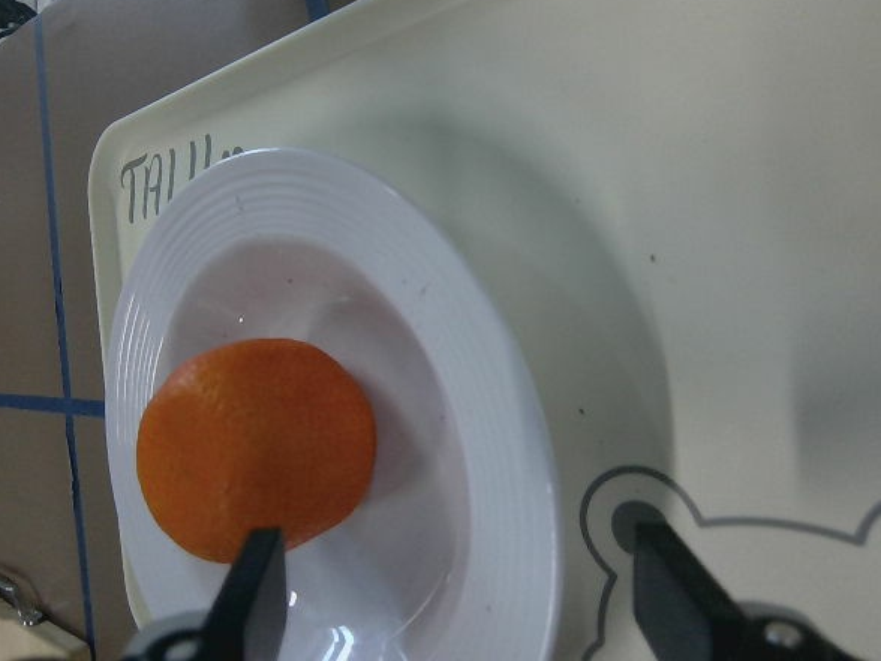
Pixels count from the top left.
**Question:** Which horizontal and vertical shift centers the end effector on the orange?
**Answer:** Depth aside, aligning with the orange needs a move of 5.8 centimeters to the left and 1.2 centimeters up.

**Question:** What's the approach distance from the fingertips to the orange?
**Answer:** The remaining forward travel before the fingers are even with the orange is 5.7 centimeters.

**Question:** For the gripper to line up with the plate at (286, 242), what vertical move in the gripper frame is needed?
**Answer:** In the gripper frame, the vertical correction needed to align with the plate is 7.2 centimeters up.

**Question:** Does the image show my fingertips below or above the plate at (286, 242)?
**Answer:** In the image, the fingertips are below the plate at (286, 242).

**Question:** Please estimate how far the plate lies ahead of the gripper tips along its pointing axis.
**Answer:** The remaining forward travel before the fingers are even with the plate is 8.3 centimeters.

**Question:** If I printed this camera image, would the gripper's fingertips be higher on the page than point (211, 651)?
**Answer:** Yes.

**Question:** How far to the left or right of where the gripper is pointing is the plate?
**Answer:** The lateral offset of the plate from the gripper fingertips is 5.3 centimeters to the left.

